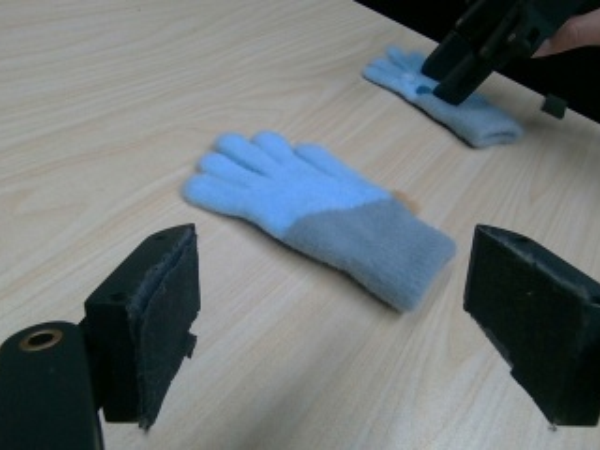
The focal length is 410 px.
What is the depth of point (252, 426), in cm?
13.4
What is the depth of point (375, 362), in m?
0.16
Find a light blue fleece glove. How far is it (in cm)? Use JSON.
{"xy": [267, 182], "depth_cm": 20.4}
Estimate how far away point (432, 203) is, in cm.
24.2
